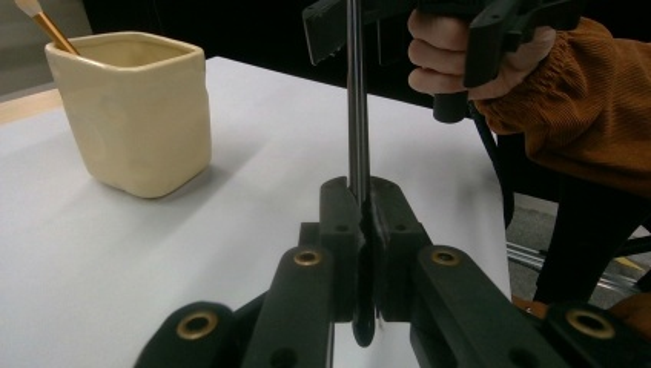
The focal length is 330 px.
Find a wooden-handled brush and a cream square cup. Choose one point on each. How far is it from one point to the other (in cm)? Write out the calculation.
Wooden-handled brush: pixel (39, 17), depth ≈ 21.7 cm
Cream square cup: pixel (132, 82), depth ≈ 21.4 cm
Difference across the image ≈ 7.7 cm
Depth difference = 21.7 − 21.4 = 0.3 cm
Distance = √(difference across the image² + depth difference²) = √(7.7² + 0.3²) = 7.7 cm
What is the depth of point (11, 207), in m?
0.247
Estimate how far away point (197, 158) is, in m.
0.293
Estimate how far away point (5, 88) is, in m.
1.220
